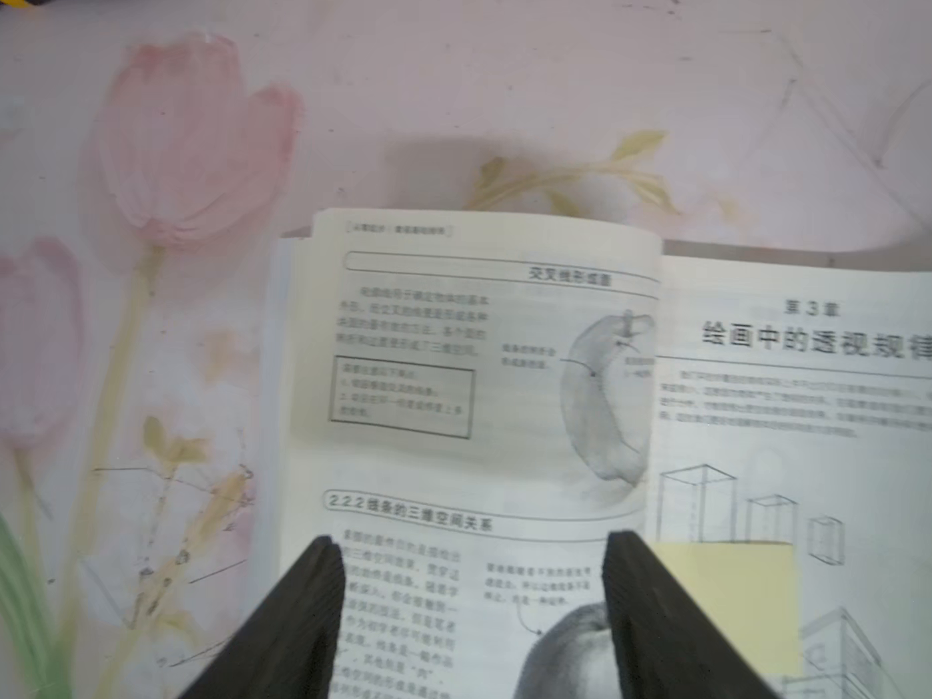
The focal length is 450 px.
[request] Do I correct left or right to get aligned with the book at 783,433?
[reply] Right
[request] If the hand keeps moving straight where it points, how far until the fingertips are level with the book at 783,433? [mm]
[reply] Approximately 85 millimeters
